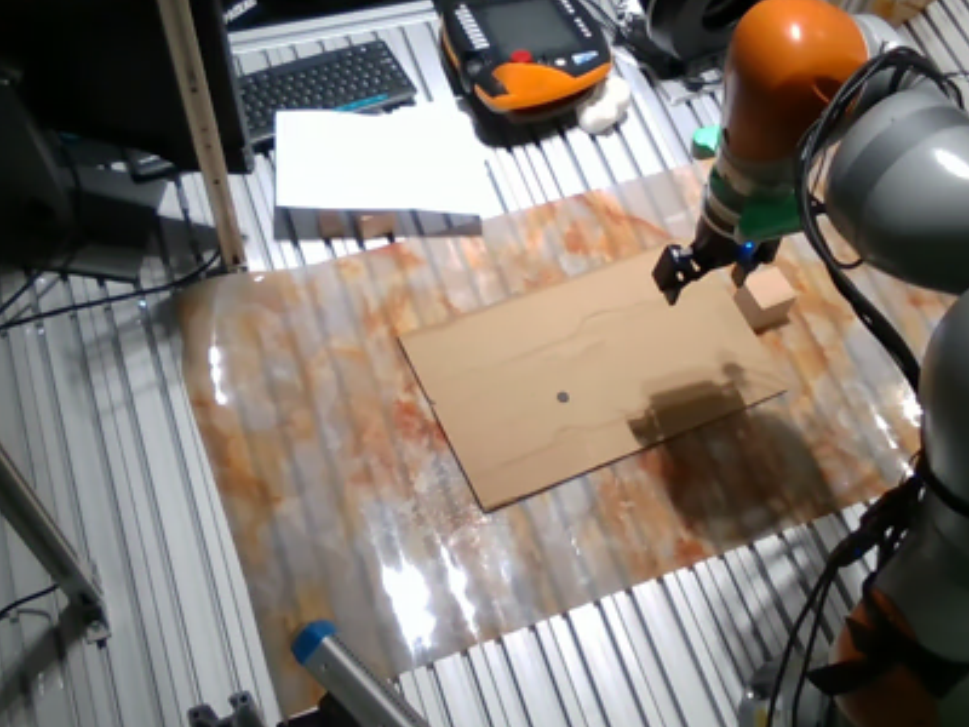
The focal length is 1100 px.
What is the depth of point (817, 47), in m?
0.950
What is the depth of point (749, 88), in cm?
99.5
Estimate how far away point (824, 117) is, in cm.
99.1
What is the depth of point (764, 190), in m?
1.106
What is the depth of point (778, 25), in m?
0.957
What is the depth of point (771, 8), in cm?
96.8
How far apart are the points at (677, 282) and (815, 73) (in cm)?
36.7
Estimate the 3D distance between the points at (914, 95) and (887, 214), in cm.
11.1
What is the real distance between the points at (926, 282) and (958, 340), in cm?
14.7
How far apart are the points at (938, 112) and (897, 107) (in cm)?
3.2
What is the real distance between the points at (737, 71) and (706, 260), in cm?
28.8
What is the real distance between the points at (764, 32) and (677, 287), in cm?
37.4
